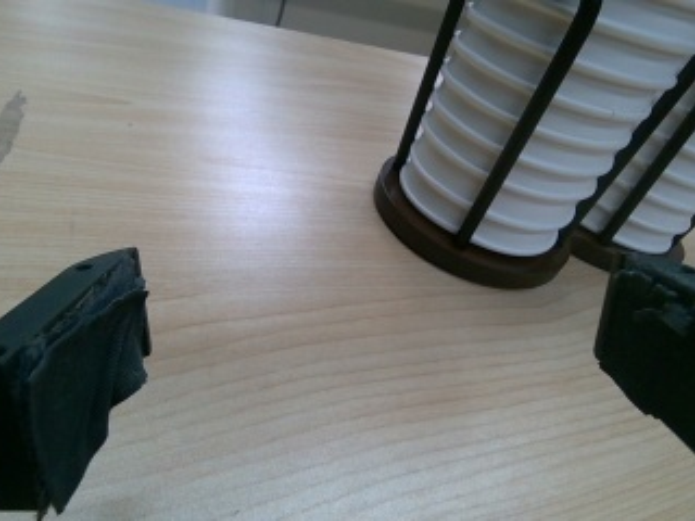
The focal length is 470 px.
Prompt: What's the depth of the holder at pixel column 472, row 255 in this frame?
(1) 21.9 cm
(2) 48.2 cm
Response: 1

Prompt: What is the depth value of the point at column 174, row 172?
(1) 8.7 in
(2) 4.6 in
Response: 1

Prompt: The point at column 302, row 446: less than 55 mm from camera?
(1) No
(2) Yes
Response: 1

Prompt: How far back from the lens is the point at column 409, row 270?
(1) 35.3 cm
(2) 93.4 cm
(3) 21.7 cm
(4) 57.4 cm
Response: 3

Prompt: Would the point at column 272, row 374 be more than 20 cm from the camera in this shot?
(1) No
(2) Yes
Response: 1

